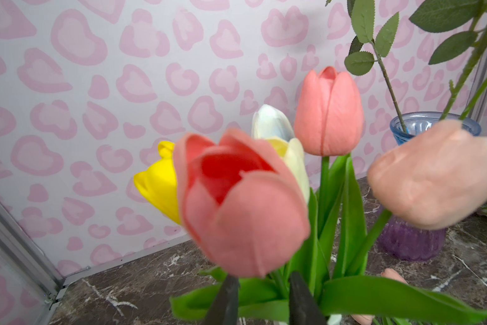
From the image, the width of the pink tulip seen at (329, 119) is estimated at 3.2 cm.
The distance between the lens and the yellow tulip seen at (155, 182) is 8.9 cm.
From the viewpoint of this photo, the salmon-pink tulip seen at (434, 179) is 8.0 cm away.
